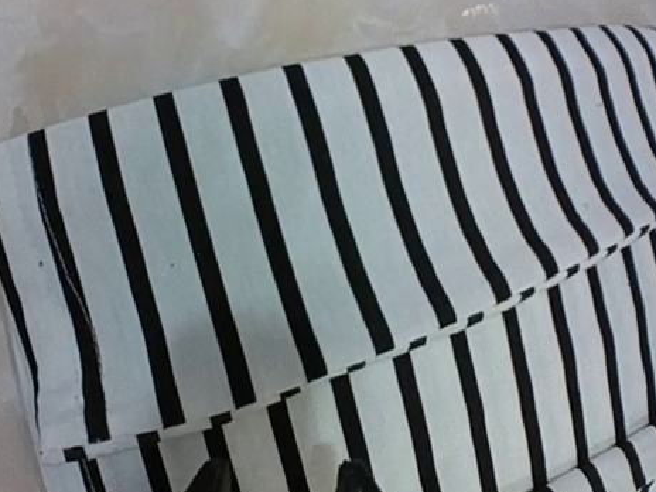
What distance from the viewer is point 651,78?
0.165 metres

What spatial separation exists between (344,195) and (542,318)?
0.240ft

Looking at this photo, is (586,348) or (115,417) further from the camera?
(586,348)

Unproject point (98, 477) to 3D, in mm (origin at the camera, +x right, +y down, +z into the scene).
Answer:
(-63, 66, 113)

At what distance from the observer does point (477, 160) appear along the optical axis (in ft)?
0.476

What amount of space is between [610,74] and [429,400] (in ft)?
0.460

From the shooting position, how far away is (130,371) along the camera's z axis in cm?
11.8

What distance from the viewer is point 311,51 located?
5.63 inches

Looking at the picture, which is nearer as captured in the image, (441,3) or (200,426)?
(200,426)

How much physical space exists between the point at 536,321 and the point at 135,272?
0.392 ft

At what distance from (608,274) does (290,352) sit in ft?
0.362

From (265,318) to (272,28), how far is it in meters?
0.090

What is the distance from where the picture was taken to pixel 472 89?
0.478 feet

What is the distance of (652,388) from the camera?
0.145 m

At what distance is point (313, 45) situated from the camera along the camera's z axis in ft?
0.470

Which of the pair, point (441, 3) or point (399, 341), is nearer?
point (399, 341)

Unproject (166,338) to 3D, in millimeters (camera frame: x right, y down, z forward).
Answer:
(-43, 25, 121)

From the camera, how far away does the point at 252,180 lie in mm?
131

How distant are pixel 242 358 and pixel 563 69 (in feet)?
0.483

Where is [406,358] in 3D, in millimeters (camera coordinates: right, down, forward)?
(22, 32, 132)

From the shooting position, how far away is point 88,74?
0.426ft
